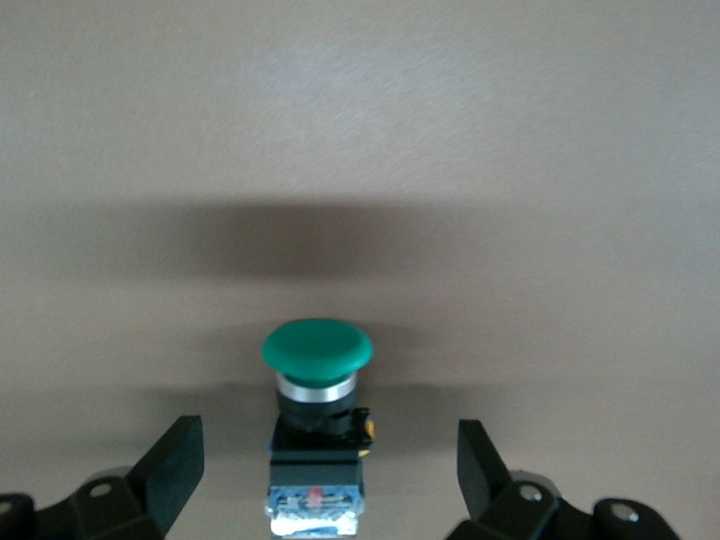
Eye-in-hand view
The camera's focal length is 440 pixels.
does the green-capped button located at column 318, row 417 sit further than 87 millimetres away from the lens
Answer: Yes.
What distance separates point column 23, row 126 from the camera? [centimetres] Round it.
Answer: ~15 centimetres.
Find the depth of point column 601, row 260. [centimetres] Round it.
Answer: ~17 centimetres.
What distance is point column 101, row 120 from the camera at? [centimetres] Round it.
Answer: ~15 centimetres.
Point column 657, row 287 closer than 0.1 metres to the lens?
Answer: No.
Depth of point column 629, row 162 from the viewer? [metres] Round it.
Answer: ~0.17 metres.
